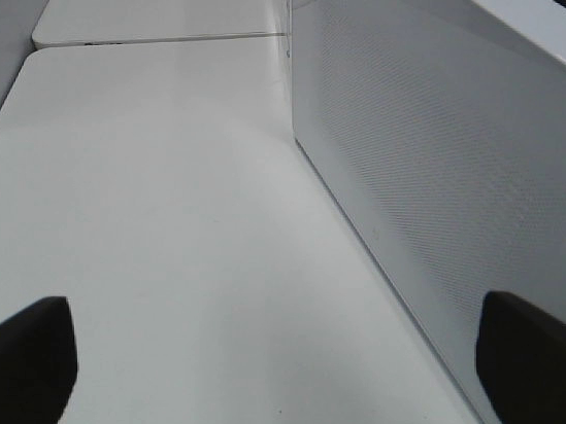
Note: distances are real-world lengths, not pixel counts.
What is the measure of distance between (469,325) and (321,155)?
21.9 cm

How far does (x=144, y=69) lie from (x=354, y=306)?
0.416 metres

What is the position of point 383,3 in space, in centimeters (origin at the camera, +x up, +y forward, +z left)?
(12.4, 30.1, -5.9)

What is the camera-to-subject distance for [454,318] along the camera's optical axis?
0.336 m

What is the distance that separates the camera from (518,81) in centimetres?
21.9

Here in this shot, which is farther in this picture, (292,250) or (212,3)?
(212,3)

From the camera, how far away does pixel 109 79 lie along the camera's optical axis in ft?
2.058

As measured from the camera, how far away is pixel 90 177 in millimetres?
514

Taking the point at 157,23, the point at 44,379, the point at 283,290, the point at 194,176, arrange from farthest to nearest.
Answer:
1. the point at 157,23
2. the point at 194,176
3. the point at 283,290
4. the point at 44,379

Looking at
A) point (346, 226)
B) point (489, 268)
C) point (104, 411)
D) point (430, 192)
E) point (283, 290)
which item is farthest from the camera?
point (346, 226)

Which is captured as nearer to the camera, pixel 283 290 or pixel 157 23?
pixel 283 290

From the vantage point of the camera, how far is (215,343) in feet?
1.274

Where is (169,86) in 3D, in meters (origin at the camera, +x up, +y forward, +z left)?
(0.152, 0.613, 0.137)

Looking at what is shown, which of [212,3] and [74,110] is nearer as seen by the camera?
[74,110]

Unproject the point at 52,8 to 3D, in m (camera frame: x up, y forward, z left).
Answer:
(0.302, 0.751, 0.342)

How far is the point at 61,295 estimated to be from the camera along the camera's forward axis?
1.382ft

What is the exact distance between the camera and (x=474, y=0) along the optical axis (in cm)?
22.9

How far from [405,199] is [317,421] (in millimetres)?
162

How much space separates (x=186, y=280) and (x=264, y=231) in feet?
0.270

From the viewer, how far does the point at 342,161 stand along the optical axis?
43.3cm

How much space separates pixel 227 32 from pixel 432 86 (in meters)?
0.477

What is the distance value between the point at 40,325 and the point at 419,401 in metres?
0.307

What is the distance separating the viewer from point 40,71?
0.643 metres
